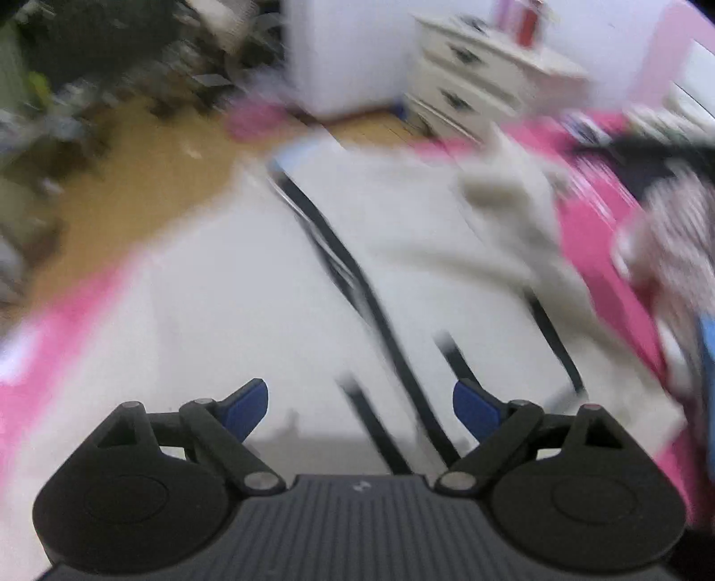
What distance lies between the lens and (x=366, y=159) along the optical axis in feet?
1.273

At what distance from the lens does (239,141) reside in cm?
131.8

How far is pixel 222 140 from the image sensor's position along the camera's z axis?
1343 millimetres

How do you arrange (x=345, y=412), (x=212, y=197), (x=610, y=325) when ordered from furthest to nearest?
1. (x=212, y=197)
2. (x=610, y=325)
3. (x=345, y=412)

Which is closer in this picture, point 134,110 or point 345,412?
point 345,412

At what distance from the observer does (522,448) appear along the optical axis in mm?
70

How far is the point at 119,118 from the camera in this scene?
1624 millimetres

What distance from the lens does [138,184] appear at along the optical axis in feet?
3.990

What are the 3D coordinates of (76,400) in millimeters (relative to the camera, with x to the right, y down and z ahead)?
(-286, 98, 240)

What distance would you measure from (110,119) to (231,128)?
140.0cm

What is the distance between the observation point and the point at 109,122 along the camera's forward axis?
1.619 meters

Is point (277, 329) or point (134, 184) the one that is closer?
point (277, 329)

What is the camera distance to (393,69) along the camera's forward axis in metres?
1.207

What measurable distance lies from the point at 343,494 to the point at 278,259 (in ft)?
0.989

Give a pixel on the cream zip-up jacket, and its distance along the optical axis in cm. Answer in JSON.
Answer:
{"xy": [233, 286], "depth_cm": 31.8}

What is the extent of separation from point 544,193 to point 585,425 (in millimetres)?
315

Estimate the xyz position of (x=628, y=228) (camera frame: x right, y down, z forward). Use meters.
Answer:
(0.374, -0.106, 0.343)

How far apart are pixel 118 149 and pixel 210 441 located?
2.098 metres
